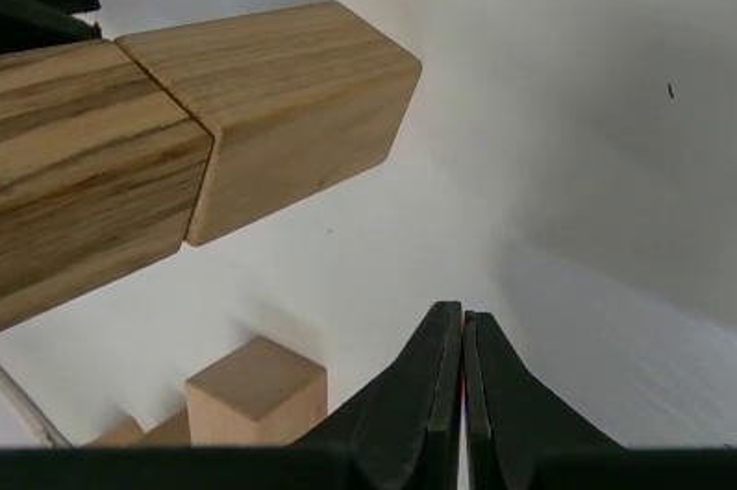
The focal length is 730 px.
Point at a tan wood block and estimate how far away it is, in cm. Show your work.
Position in the image: (299, 93)
Endpoints: (254, 14), (317, 190)
Size in pixels = √((317 − 254)² + (190 − 14)²) = 187 px
Physical size ≈ 3.9 cm
Distance = focal length × physical size ÷ size in pixels = 730 × 3.9 ÷ 187 = 15.2 cm
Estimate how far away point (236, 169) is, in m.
0.131
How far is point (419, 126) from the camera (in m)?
0.174
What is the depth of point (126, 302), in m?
0.275
